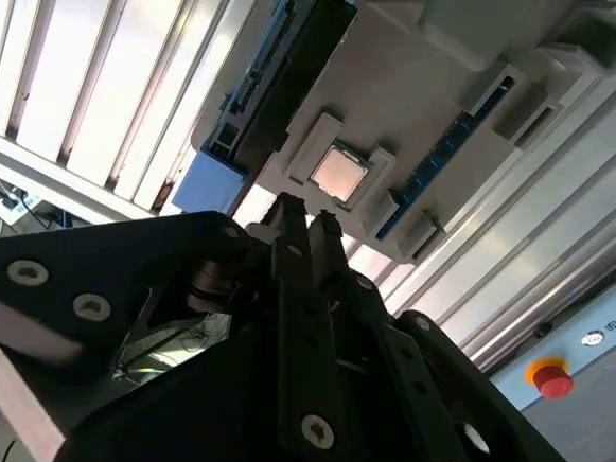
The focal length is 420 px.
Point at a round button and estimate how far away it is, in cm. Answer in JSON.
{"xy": [553, 381], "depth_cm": 36.5}
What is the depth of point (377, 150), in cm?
29.8
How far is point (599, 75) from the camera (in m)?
0.242
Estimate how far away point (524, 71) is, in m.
0.272
